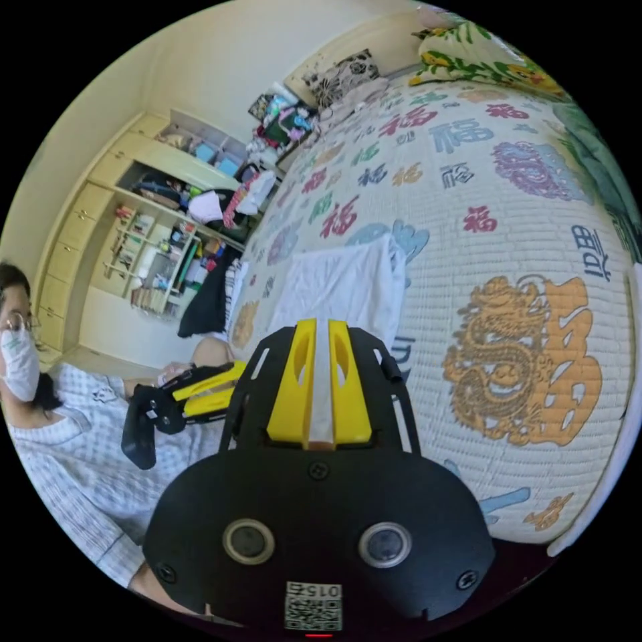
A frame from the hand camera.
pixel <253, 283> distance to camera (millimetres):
696
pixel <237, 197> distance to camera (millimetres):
1562
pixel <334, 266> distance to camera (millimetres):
368
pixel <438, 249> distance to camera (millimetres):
220
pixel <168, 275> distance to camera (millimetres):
2037
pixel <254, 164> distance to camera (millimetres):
1403
